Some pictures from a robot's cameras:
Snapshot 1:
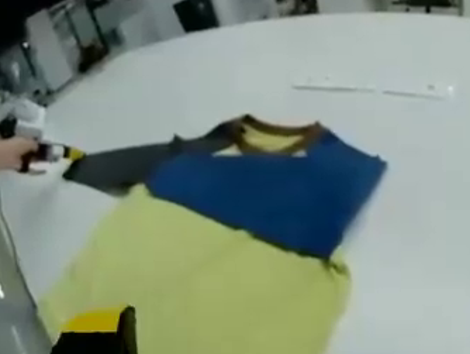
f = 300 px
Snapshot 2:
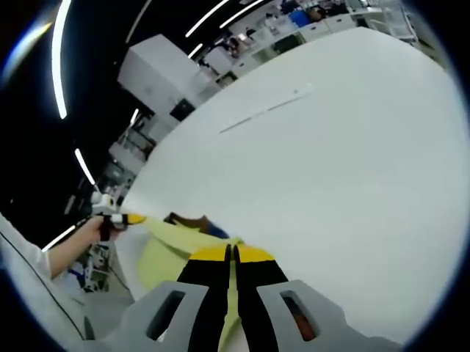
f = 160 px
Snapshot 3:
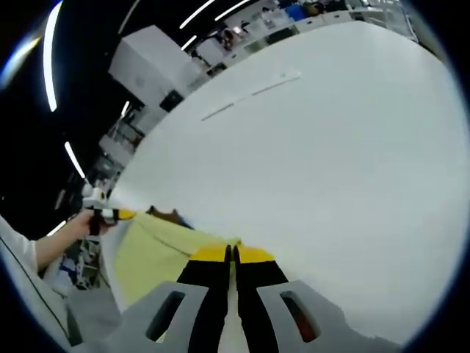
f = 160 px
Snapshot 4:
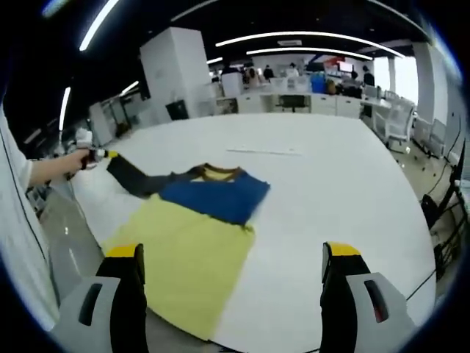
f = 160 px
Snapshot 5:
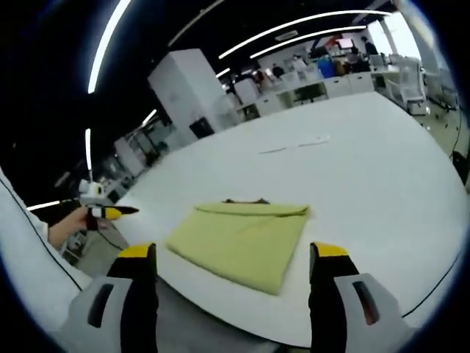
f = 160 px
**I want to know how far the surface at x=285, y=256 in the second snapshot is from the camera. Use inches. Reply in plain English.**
5.6 inches.

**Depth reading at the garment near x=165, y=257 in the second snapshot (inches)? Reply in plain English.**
It's about 10.4 inches away.

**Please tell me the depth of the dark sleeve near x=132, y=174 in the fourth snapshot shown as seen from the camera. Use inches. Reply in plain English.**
Somewhere near 20.5 inches.

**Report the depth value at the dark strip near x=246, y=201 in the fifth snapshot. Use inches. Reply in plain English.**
17.3 inches or so.

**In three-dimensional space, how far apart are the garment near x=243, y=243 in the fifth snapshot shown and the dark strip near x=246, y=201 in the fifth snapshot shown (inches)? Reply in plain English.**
Straight line: 5.6 inches.

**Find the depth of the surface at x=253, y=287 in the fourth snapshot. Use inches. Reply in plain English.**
About 8.3 inches.

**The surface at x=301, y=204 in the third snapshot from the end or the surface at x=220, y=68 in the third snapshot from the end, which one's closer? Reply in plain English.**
Should be the surface at x=301, y=204 in the third snapshot from the end.

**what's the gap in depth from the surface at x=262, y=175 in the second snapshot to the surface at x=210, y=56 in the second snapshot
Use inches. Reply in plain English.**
63.5 inches farther.

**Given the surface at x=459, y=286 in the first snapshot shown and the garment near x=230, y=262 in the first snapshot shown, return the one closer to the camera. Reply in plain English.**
The surface at x=459, y=286 in the first snapshot shown, by the look of it.

